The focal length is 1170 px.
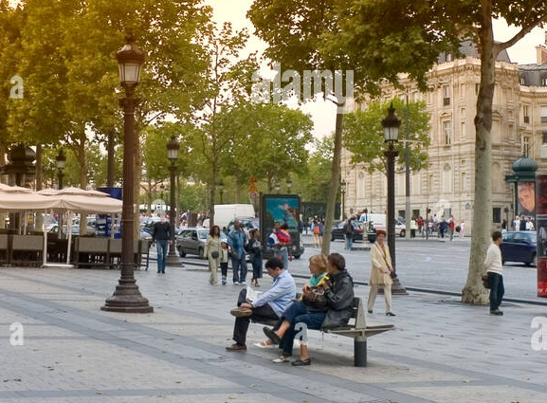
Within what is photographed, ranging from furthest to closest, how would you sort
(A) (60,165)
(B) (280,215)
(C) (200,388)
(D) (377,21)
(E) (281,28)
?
(A) (60,165) > (B) (280,215) > (E) (281,28) > (D) (377,21) > (C) (200,388)

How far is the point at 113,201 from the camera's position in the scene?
119ft

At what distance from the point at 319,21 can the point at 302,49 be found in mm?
937

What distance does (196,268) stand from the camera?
39999 mm

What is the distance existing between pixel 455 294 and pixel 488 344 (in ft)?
38.6

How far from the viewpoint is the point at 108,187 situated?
44.4 meters

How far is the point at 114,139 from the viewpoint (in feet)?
148

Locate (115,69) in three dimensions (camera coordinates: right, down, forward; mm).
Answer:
(-5549, -4622, 40855)

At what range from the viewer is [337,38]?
2450 cm

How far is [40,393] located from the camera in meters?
10.8

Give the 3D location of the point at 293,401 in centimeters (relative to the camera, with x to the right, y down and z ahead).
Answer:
(18, 182, 1079)

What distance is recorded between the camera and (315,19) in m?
31.5

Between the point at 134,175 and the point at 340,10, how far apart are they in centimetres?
709

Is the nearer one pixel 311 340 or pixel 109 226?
pixel 311 340

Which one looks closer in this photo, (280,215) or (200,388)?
(200,388)

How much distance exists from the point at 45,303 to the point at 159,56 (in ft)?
69.9

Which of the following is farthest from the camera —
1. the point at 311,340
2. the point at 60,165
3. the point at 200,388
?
the point at 60,165

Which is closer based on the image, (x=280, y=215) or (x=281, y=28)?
(x=281, y=28)

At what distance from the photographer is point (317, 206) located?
57484mm

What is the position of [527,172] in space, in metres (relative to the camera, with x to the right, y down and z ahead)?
(8.04, -0.93, 36.76)

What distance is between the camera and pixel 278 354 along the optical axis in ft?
46.9

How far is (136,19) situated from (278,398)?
3193cm

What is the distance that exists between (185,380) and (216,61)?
35.6 m
